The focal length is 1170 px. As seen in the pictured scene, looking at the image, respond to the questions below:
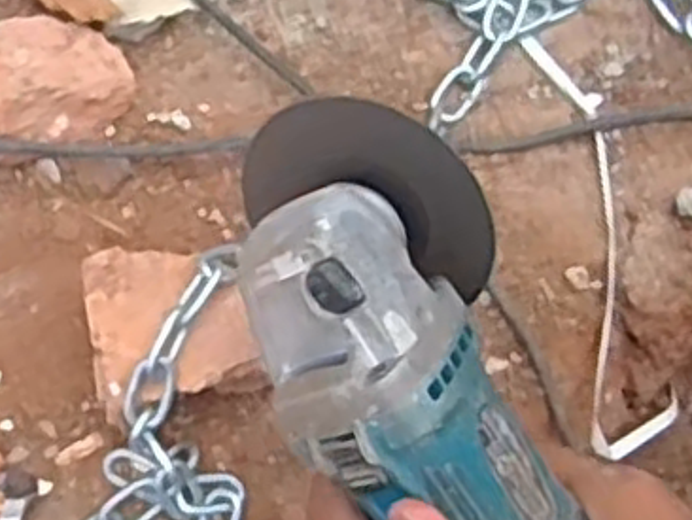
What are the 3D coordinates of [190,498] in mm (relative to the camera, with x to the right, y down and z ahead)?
(-81, 125, 604)

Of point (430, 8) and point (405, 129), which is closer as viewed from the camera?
point (405, 129)

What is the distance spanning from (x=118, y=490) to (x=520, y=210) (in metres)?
0.27

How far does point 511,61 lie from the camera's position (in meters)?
0.69

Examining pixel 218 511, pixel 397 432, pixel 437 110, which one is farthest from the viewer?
pixel 437 110

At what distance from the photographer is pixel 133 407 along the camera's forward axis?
563 millimetres

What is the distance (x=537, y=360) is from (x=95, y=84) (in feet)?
0.93

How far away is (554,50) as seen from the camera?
70.0cm

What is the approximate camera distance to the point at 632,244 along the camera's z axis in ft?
2.21

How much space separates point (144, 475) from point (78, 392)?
5.8 centimetres

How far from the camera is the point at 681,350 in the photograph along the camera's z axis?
0.69 meters

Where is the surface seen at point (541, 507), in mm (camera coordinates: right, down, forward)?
(68, 87, 413)

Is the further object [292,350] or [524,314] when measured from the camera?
[524,314]

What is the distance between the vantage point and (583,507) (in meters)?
0.43

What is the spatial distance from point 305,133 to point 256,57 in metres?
0.27

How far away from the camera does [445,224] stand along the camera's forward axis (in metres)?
0.42

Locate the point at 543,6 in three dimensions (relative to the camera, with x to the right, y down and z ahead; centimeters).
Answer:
(11.5, -14.8, 70.0)

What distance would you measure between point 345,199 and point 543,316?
11.31 inches

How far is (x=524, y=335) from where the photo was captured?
0.65 metres

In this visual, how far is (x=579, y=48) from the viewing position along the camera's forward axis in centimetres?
70.3

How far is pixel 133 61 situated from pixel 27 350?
0.580ft

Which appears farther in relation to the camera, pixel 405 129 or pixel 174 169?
pixel 174 169

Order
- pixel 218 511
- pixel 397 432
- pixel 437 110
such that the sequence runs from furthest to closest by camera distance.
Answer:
pixel 437 110, pixel 218 511, pixel 397 432
